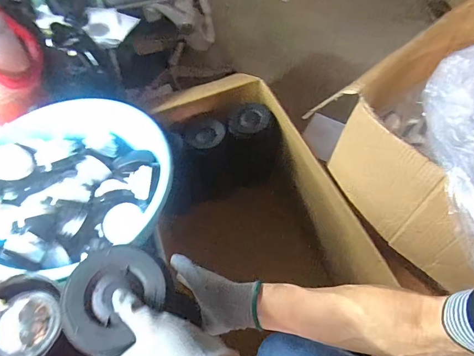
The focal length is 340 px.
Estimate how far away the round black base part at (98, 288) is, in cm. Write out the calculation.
Edge pixels: (150, 254), (71, 344)
Actual span ≈ 13.5 cm
Span in the image = sqrt((150 - 71)^2 + (344 - 254)^2) = 120 px
Distance from the camera = focal length * actual span / span in the image = 340 * 13.5 / 120 = 38.2 cm
